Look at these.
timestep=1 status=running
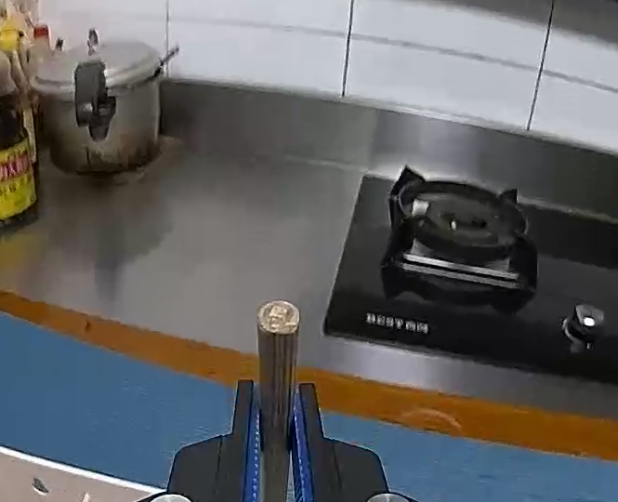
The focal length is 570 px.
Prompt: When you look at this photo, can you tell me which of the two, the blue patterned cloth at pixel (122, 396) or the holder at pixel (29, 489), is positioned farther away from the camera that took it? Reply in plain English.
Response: That's the blue patterned cloth.

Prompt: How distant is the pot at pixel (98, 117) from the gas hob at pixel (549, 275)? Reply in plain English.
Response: It's about 65.8 cm.

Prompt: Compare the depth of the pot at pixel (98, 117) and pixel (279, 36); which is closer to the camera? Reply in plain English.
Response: The pot at pixel (98, 117) is nearer.

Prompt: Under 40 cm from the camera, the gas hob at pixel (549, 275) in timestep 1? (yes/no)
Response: No

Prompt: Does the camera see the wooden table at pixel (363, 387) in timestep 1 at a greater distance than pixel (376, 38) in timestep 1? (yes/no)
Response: No

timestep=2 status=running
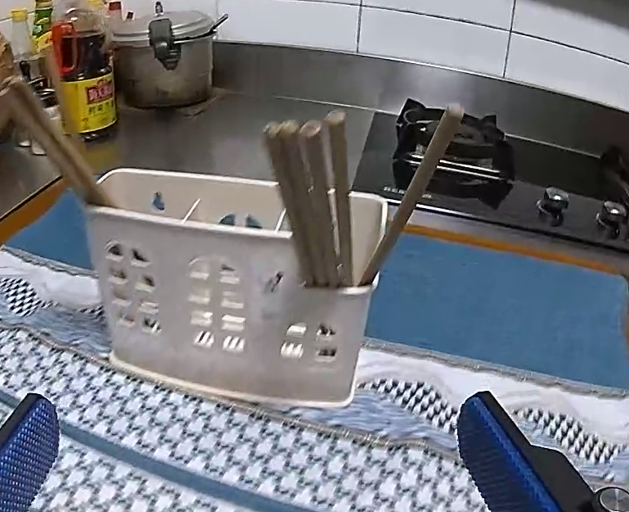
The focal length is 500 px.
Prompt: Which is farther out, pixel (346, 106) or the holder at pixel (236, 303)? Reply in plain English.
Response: Pixel (346, 106), I'd say.

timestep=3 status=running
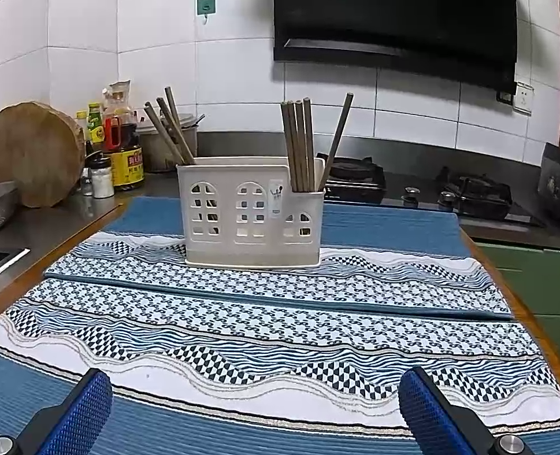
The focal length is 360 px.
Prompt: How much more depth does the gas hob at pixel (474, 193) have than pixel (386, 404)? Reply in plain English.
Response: That's about 72.0 cm.

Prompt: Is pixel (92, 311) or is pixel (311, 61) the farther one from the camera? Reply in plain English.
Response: Farther: pixel (311, 61)

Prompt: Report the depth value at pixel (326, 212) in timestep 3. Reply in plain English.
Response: About 67.3 cm from the camera.

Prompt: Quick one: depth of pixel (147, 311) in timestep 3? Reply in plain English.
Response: About 38.7 cm.

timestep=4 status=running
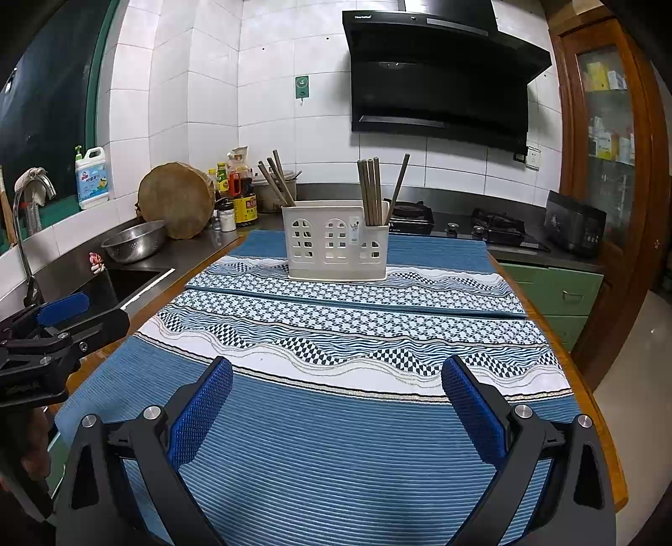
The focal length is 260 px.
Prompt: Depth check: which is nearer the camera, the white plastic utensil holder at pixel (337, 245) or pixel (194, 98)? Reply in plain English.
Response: The white plastic utensil holder at pixel (337, 245), I think.

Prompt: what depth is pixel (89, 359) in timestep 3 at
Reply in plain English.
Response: Around 30.2 cm.

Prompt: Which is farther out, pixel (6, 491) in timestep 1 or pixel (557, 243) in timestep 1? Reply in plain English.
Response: Pixel (557, 243) in timestep 1, it's more distant.

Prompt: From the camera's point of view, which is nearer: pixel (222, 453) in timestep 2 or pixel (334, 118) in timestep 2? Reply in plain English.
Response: I'd say pixel (334, 118) in timestep 2.

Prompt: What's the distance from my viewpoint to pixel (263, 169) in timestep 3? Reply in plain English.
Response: Close to 43.8 cm.

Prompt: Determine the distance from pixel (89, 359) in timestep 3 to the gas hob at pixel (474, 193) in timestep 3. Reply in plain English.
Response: About 107.6 cm, straight-line.

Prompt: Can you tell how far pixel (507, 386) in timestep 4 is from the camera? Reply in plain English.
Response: It's 24.8 cm away.

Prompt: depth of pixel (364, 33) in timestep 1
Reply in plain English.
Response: Approximately 90.3 cm.

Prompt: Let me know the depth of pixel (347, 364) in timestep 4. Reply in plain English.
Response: Its depth is about 30.6 cm.

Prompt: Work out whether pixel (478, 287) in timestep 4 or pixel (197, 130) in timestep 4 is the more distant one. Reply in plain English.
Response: It would be pixel (197, 130) in timestep 4.

